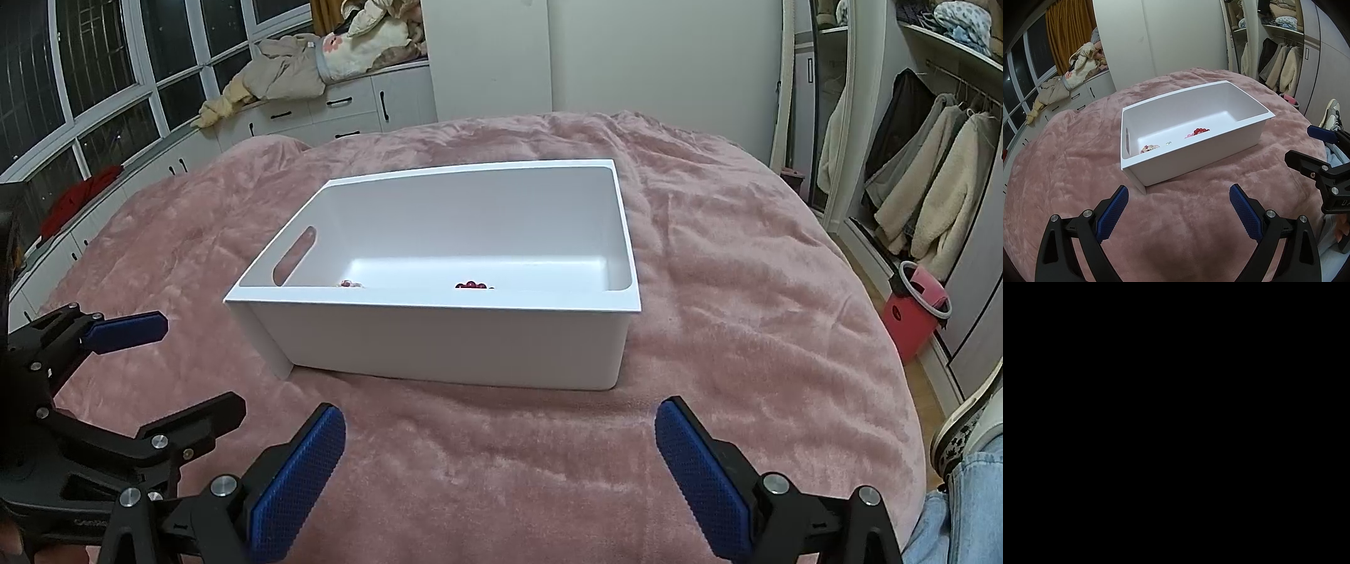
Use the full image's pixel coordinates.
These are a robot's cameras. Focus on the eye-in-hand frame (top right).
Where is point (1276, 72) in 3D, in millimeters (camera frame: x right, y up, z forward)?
(1211, 947, 1092)

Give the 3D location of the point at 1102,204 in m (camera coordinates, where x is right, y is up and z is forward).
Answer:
(-0.051, -0.037, 0.075)

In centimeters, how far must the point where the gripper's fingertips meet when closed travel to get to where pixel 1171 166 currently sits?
9.8

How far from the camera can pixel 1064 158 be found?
0.309 meters

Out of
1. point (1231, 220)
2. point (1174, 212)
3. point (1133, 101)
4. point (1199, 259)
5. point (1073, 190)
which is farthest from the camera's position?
point (1133, 101)

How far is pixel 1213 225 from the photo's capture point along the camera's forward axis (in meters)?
0.189

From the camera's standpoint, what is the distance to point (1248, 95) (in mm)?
254

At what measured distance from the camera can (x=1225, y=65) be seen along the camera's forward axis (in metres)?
1.227

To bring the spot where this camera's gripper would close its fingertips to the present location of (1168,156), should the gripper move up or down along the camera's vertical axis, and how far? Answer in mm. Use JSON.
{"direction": "up", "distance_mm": 25}

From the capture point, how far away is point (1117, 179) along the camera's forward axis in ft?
0.867

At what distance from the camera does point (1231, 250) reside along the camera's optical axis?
153mm

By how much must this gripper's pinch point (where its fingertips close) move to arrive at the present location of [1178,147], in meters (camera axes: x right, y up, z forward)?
(0.001, 0.038, 0.054)

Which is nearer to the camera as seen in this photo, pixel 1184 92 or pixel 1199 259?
pixel 1199 259

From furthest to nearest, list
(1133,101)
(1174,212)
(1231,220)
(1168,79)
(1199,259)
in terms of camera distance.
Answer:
(1168,79) → (1133,101) → (1174,212) → (1231,220) → (1199,259)

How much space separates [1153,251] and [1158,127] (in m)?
0.291

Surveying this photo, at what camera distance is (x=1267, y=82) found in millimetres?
1250

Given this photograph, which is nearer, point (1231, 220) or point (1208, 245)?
point (1208, 245)

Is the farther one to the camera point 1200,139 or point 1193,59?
point 1193,59

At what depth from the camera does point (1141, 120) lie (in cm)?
32.1

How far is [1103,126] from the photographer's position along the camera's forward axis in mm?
401

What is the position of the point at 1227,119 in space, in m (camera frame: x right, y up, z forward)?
(0.145, 0.087, 0.358)

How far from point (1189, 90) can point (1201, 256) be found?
34.3 cm

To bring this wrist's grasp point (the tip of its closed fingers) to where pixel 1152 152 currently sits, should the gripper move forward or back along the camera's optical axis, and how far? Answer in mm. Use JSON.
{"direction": "forward", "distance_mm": 56}

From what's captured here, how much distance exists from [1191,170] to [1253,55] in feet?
6.272

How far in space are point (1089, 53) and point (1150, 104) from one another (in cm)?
128.1

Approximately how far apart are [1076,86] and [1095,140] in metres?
1.281

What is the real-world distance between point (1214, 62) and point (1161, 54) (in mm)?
590
